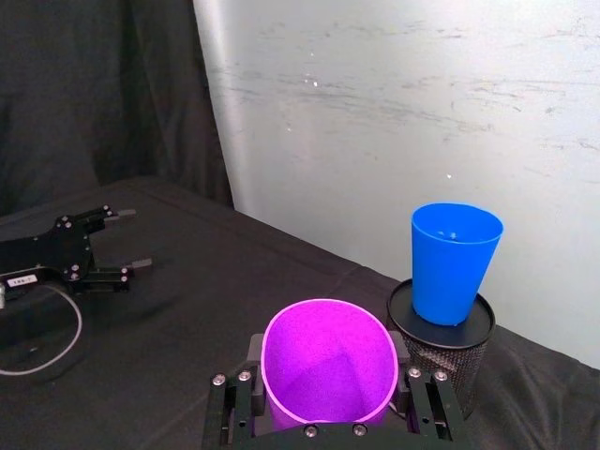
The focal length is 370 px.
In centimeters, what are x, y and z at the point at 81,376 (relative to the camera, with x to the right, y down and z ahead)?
(-22.1, 15.3, 37.0)

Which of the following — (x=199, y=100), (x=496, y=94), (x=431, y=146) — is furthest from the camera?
(x=199, y=100)

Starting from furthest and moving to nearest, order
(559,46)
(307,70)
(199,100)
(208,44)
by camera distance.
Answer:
(208,44) > (199,100) > (307,70) > (559,46)

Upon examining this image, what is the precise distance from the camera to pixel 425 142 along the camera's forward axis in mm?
696

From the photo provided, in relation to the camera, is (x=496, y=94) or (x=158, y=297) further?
(x=496, y=94)

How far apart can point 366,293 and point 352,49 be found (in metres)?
0.501

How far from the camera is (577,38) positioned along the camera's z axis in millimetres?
497

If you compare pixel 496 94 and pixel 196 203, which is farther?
pixel 196 203

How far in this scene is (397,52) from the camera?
0.664 metres

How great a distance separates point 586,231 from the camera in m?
0.578

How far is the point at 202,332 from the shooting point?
1.376ft

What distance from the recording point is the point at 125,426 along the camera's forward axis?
0.323 metres

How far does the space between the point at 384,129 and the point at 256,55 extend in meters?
0.381

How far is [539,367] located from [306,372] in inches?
12.21

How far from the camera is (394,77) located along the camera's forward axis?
0.686 metres

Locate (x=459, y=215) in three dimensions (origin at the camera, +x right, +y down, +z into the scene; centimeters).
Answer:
(12.8, -0.8, 29.4)

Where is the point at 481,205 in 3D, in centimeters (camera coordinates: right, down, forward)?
(33.3, -3.6, 67.3)

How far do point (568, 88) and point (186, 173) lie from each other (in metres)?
0.834

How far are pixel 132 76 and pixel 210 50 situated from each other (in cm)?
26.4

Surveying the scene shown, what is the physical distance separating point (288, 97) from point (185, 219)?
1.333 feet

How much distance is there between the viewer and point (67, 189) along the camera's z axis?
2.541ft

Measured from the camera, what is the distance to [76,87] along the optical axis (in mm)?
734

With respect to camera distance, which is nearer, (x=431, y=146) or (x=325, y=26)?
(x=431, y=146)
